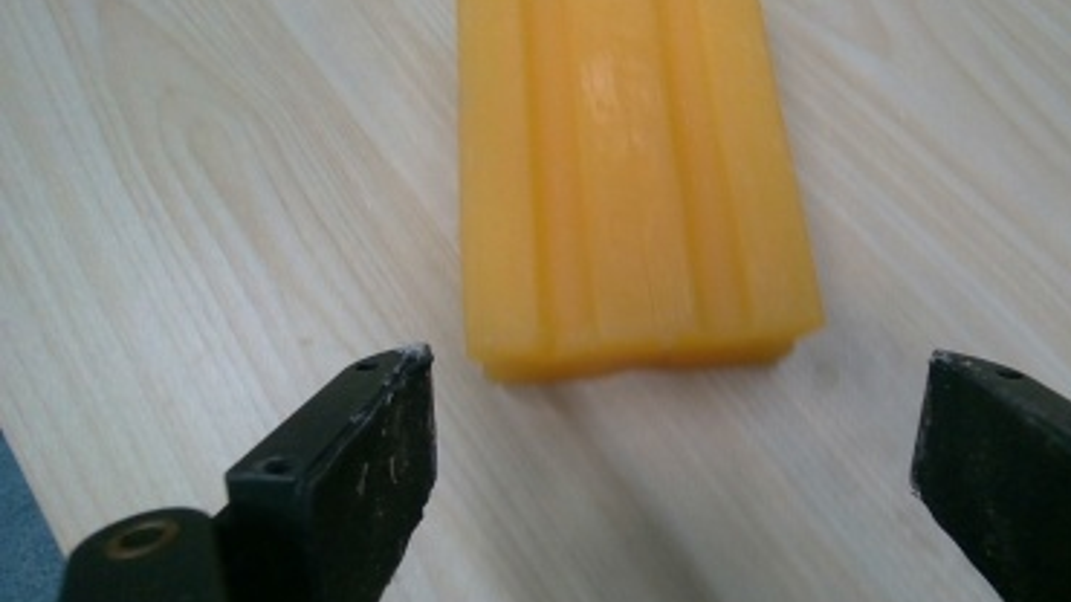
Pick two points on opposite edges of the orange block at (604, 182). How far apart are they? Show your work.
Actual size ≈ 7.1 cm
Endpoints: (461, 182), (794, 182)
Size in pixels = 794 - 461 = 333 px
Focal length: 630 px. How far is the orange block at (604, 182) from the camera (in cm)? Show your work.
Distance from the camera = focal length × actual size / size in pixels = 630 × 7.1 / 333 = 13.4 cm
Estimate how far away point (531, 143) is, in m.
0.135
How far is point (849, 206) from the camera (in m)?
0.168
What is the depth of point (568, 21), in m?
0.145
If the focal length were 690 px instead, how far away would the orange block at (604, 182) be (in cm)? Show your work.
Distance from the camera = focal length × actual size / size in pixels = 690 × 7.1 / 333 = 14.7 cm
